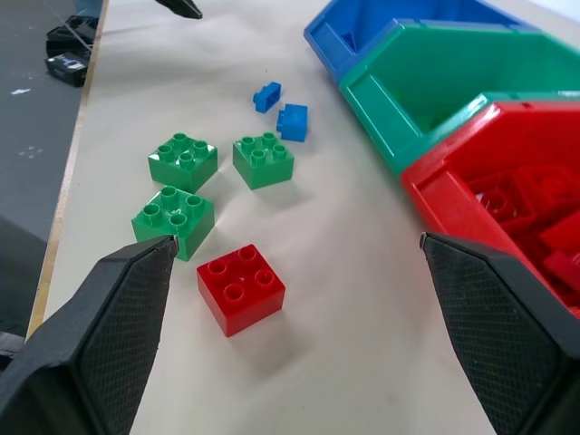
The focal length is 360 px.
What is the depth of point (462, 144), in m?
0.203
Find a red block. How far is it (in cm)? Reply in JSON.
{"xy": [242, 290], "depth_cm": 16.5}
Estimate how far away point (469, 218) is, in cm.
18.8
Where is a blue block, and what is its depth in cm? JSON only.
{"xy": [293, 118], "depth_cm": 28.5}
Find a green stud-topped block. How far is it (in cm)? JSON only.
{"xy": [176, 212], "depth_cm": 19.6}
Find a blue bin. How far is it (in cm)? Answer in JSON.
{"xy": [349, 27], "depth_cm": 37.4}
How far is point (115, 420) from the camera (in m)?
0.064
